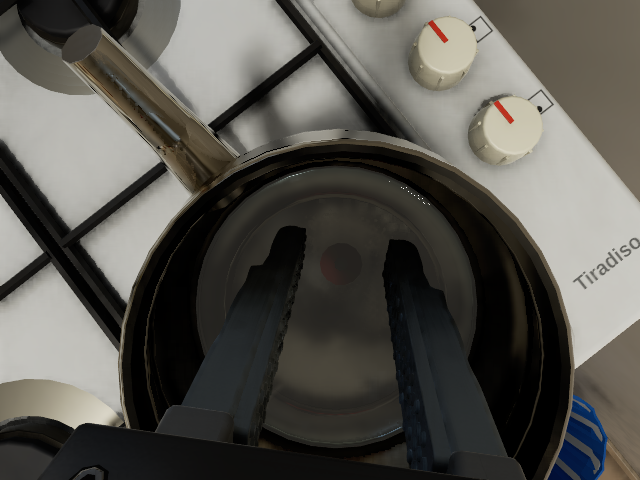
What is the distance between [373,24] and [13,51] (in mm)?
232

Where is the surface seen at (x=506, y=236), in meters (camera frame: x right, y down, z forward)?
(0.046, -0.001, 0.100)

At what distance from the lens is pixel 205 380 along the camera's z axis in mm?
83

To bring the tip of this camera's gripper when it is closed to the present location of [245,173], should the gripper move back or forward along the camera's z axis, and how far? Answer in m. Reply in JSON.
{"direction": "back", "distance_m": 0.073}

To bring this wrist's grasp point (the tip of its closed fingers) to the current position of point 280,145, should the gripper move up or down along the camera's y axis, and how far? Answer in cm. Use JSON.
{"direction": "up", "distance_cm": 3.4}

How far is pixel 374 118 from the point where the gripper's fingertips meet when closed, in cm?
11.3

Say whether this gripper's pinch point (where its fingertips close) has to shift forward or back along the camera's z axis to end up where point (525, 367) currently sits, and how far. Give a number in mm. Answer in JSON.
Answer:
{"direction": "back", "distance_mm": 26}

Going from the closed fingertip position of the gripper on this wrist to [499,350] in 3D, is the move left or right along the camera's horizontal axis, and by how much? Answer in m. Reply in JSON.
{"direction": "right", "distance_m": 0.064}

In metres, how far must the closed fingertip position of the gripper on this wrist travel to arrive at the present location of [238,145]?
0.126

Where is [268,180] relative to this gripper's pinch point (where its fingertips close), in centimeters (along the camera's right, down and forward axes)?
(-3.6, -3.4, 3.0)

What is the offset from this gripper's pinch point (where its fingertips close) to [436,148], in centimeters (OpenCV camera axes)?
(6.3, -6.2, 8.5)

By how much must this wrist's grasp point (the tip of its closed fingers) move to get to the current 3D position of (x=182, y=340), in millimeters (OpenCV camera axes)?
(-71, 40, 11)

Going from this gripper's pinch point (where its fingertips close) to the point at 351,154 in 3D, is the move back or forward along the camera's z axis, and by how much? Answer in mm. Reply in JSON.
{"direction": "back", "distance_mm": 69}

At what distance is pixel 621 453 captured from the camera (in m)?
1.040

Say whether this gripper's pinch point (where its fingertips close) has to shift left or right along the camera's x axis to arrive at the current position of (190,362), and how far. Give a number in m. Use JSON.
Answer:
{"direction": "left", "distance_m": 0.069}

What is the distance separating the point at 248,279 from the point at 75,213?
192mm

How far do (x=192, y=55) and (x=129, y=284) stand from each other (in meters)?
0.151

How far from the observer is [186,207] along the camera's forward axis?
95 millimetres

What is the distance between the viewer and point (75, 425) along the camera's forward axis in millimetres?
249

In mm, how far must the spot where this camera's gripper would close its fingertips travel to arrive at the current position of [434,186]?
48
